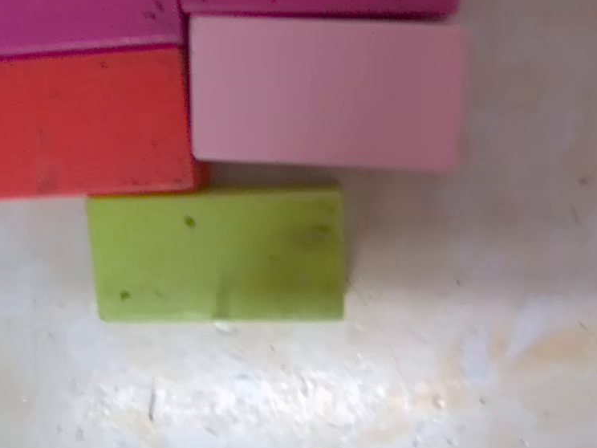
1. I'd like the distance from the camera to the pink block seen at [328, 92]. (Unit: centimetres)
approx. 12.3 centimetres
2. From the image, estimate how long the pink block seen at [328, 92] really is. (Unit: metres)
approx. 0.062 metres
